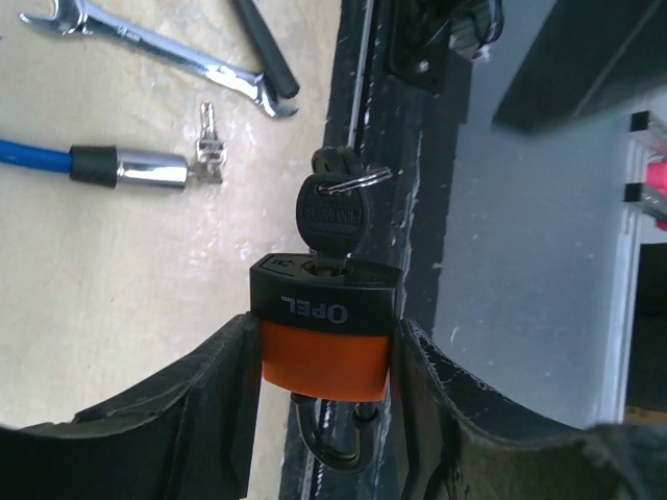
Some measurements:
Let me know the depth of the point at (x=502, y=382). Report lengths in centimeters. 50.1 centimeters
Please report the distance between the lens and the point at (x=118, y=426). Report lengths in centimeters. 6.2 centimeters
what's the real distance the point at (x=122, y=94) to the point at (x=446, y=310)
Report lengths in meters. 0.330 meters
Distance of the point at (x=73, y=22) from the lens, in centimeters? 25.4 centimeters
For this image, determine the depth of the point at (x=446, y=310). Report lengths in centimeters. 44.0 centimeters
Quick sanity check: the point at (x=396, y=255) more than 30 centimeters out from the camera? yes
